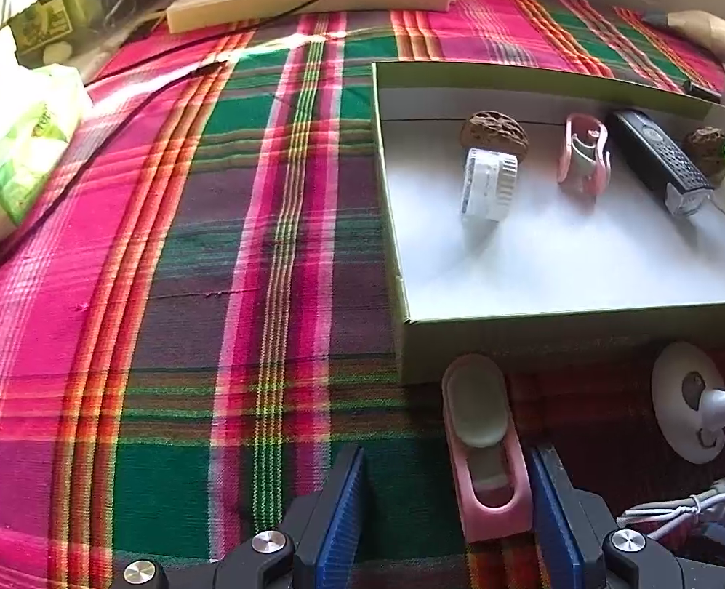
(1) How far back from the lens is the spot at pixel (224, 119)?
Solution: The depth is 23.1 centimetres.
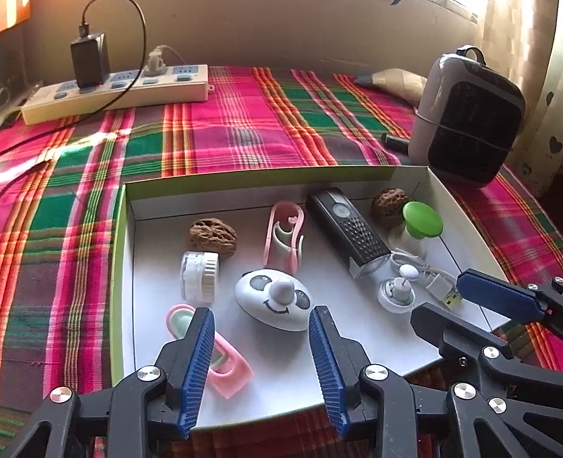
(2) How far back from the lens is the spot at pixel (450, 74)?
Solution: The depth is 21.9 centimetres.
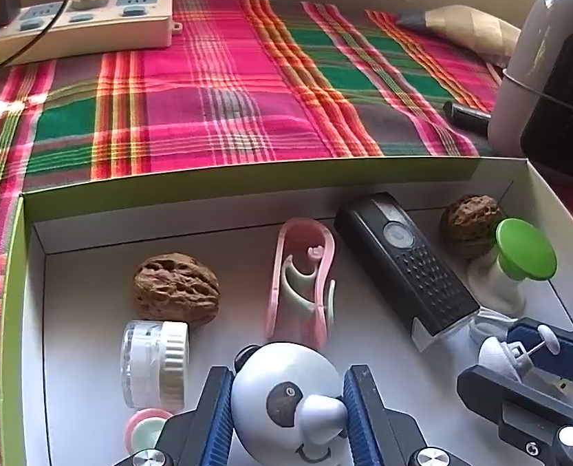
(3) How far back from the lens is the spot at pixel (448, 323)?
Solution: The depth is 13.8 centimetres.
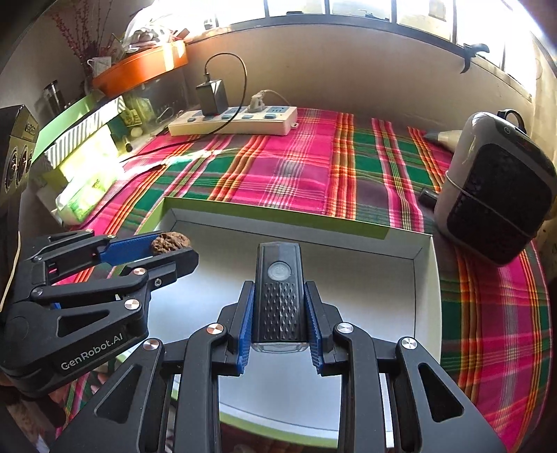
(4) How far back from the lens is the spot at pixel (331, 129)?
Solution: The depth is 31.6 centimetres.
